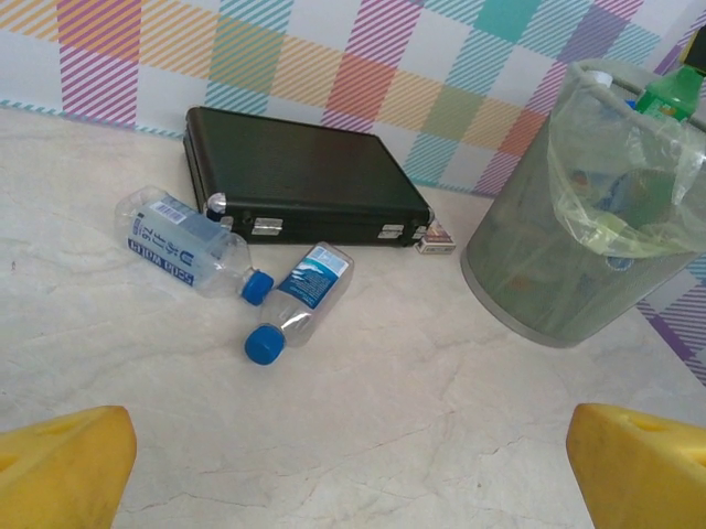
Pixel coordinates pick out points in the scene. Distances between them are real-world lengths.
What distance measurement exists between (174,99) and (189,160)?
0.125 meters

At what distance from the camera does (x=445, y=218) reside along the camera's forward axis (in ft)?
2.373

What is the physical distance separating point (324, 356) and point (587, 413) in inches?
14.03

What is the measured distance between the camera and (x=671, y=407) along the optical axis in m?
0.577

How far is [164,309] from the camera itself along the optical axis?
1.320 feet

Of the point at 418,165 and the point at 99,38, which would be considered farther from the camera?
the point at 418,165

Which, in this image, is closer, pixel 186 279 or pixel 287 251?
pixel 186 279

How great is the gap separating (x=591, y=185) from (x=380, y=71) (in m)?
0.358

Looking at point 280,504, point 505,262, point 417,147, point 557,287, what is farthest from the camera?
point 417,147

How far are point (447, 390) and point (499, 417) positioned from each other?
0.204 feet

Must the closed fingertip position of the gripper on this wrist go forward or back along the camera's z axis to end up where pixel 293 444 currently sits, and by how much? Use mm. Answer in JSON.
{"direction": "forward", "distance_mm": 263}

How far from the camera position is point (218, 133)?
1.735 feet

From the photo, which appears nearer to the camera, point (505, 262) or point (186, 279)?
point (186, 279)

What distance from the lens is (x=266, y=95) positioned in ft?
2.063

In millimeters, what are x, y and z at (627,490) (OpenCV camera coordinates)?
(49, 40, 75)

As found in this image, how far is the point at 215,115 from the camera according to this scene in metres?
0.556

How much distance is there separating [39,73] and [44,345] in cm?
39.2

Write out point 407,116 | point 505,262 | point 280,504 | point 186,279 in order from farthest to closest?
point 407,116 → point 505,262 → point 186,279 → point 280,504

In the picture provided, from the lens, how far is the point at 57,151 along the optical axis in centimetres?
49.9

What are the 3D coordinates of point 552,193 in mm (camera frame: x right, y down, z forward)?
(223, -79, 468)

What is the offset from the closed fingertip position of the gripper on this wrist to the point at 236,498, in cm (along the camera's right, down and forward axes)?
(-8.0, 13.4, 21.9)

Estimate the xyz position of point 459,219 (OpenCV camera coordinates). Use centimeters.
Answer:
(19.3, -7.9, 74.0)

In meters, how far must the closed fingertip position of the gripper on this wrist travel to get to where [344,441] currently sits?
0.305

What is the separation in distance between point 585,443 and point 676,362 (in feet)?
2.452

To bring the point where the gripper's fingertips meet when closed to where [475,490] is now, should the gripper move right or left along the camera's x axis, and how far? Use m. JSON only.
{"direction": "right", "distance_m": 0.115}

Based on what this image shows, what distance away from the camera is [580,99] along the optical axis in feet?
1.429

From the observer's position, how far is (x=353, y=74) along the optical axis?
2.098ft
